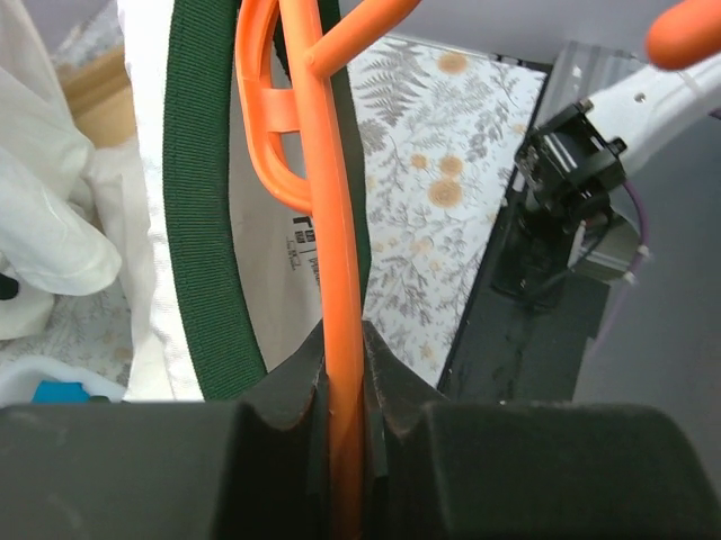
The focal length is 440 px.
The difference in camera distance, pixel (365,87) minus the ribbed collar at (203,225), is 475 millimeters.
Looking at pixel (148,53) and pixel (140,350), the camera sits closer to pixel (148,53).
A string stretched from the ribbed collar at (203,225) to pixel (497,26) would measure 634 millimeters.
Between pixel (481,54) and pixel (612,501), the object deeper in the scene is pixel (481,54).
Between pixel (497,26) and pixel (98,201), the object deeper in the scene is pixel (497,26).
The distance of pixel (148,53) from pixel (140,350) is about 285 millimeters.
